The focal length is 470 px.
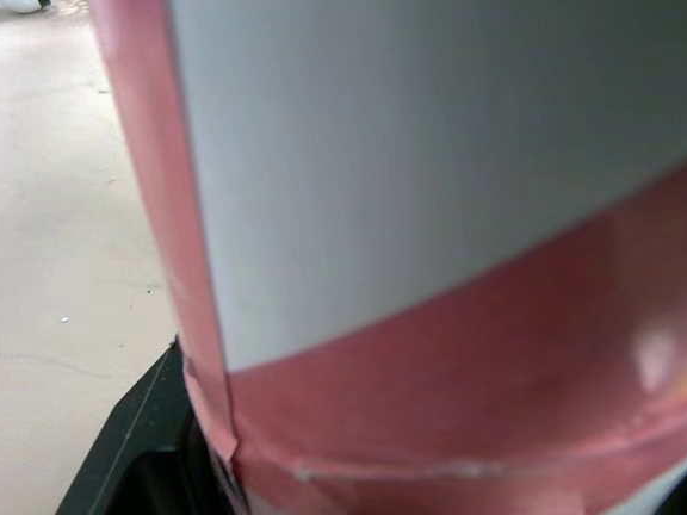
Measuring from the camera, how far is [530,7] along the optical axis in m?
0.045

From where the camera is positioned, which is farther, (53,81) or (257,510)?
(53,81)

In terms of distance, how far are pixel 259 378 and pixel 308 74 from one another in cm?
3.8

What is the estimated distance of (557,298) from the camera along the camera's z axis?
52 millimetres

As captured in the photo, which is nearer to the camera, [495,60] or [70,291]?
[495,60]

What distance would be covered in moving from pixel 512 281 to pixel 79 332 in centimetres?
10.1

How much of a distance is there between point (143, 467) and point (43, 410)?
4.9cm

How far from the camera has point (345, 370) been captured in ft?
0.187

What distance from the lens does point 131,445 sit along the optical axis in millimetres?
63

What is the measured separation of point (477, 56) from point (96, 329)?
0.104 m

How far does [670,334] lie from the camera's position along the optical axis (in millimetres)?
56

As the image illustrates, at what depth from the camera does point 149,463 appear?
2.46 inches

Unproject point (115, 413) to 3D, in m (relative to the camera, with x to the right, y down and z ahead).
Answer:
(-0.033, 0.023, 0.069)

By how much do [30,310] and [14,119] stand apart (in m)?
0.099

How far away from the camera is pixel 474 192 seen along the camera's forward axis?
0.167ft

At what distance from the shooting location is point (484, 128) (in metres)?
0.049

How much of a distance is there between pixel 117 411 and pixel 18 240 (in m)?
0.089

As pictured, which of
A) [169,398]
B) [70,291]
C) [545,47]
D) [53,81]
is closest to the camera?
[545,47]

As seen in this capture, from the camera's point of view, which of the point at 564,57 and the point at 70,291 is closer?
the point at 564,57

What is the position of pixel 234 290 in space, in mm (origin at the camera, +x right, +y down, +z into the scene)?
(-14, 4, 60)

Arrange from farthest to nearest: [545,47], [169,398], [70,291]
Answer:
[70,291]
[169,398]
[545,47]

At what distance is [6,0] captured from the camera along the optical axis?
24.9 cm

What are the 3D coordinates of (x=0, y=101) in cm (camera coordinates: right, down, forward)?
(-13.3, -6.0, 18.4)
